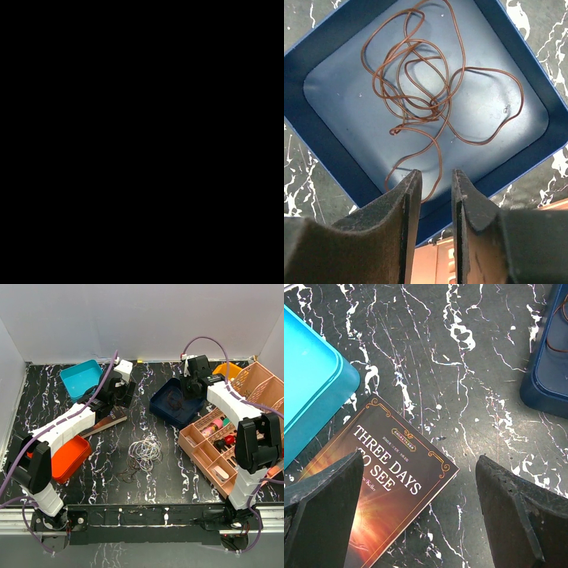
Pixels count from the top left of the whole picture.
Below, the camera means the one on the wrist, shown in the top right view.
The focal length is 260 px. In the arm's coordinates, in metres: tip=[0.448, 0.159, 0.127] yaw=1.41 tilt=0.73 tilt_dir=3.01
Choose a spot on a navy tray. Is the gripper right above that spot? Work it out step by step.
Navy tray: pixel (286, 94)
Going straight down, the gripper lands at: (442, 146)
Offset right in the image ≈ -0.131 m
Offset up in the image ≈ 0.051 m
Image right, in the arm's axes = (cos(yaw), sin(yaw)) = (cos(1.41), sin(1.41)) = (0.160, 0.987)
Image up, in the arm's axes = (-sin(yaw), cos(yaw)) = (-0.987, 0.160)
Move = offset right × image right + offset up × image up = -0.131 × (0.160, 0.987) + 0.051 × (-0.987, 0.160) = (-0.071, -0.121) m
Goal = tip + move = (0.448, 0.159) + (-0.071, -0.121) = (0.377, 0.038) m
Length of the move = √((-0.071)² + (-0.121)²) = 0.140 m
Lined up (within 0.02 m)? 0.140 ≥ 0.02, so no
